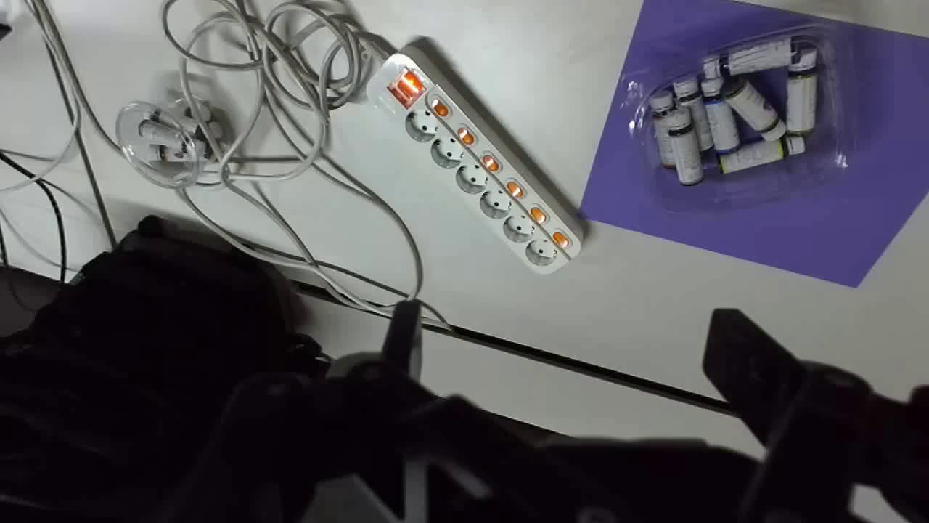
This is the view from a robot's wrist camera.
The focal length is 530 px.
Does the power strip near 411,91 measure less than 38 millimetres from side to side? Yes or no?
No

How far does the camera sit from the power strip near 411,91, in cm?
About 58.6 centimetres from the camera.

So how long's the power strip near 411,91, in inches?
Around 12.3 inches long.

